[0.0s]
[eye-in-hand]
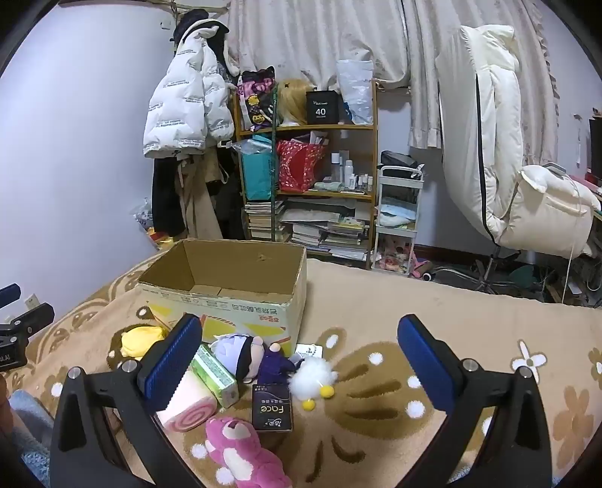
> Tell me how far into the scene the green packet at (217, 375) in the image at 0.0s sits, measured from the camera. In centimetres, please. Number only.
23.4
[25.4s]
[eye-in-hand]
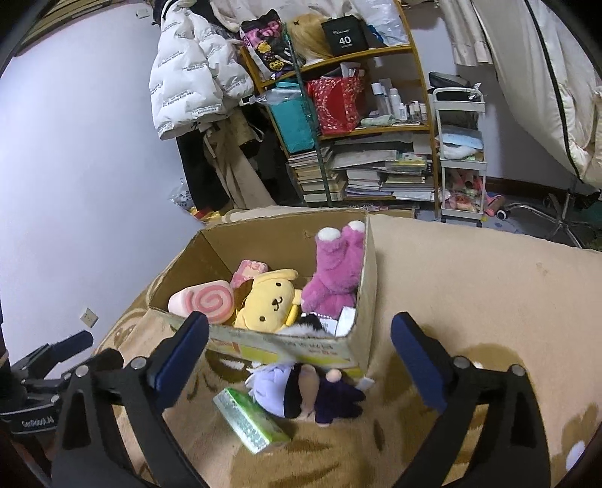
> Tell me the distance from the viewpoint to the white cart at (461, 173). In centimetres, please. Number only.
87.6
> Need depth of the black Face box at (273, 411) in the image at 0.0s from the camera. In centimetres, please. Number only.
22.3
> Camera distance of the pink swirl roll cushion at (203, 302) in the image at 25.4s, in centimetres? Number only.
25.1
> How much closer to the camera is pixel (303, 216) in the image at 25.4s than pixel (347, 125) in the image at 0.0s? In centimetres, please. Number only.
63.9
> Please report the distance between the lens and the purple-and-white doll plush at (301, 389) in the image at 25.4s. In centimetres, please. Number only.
17.9
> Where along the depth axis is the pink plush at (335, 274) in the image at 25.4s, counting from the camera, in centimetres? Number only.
22.2
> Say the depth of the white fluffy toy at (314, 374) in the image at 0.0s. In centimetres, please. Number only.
24.5
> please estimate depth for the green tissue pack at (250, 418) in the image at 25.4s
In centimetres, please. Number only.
16.4
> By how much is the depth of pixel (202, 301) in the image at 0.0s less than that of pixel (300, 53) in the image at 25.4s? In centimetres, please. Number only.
44.5
